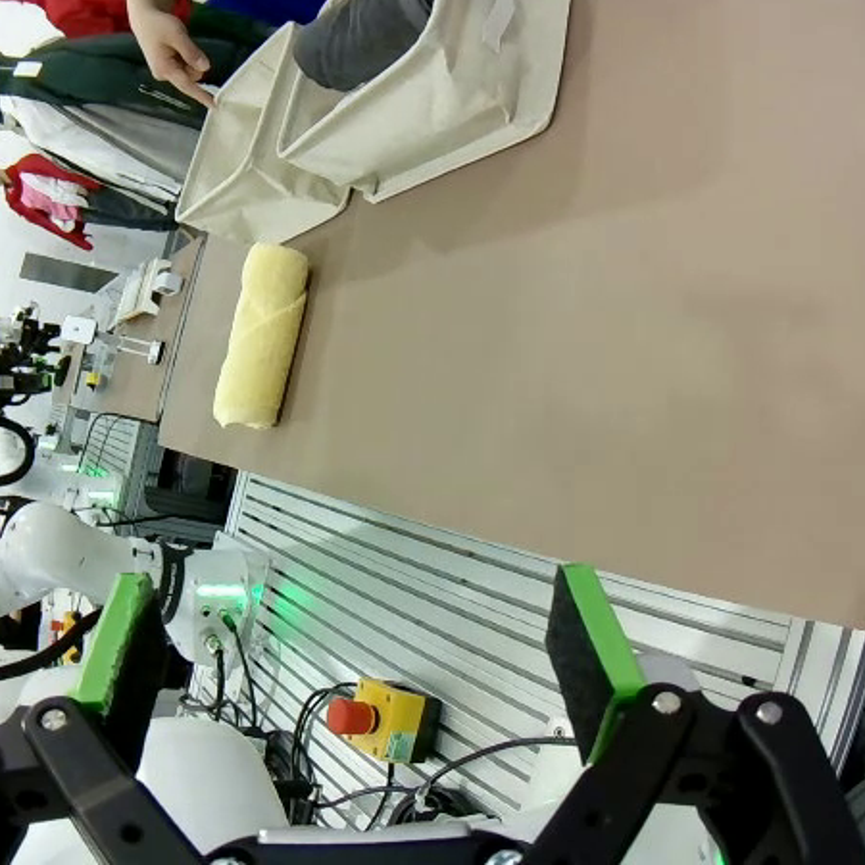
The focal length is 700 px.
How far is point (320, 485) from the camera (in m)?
0.691
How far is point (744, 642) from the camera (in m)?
0.410
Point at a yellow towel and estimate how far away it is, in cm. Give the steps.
Pixel: (254, 373)
Edges: (242, 424), (283, 246)
Span in pixels = √((283 - 242)² + (424 - 246)²) = 183 px
Real span ≈ 21.2 cm
Distance from the camera = focal length · real span / span in pixels = 700 · 21.2 / 183 = 81.1 cm
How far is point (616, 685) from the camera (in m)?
0.100
